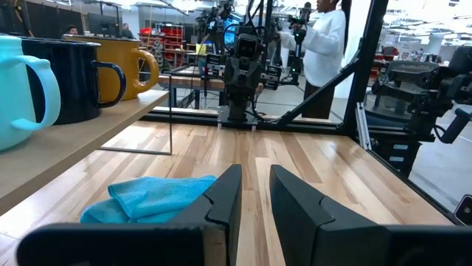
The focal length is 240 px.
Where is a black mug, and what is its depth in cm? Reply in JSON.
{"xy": [71, 55], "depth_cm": 25.4}
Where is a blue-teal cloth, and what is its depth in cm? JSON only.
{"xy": [150, 199], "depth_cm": 32.2}
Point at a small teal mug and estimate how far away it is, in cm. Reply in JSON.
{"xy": [17, 109], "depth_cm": 19.1}
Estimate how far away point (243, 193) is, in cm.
43.0
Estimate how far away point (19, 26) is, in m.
3.243
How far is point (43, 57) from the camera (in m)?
0.239
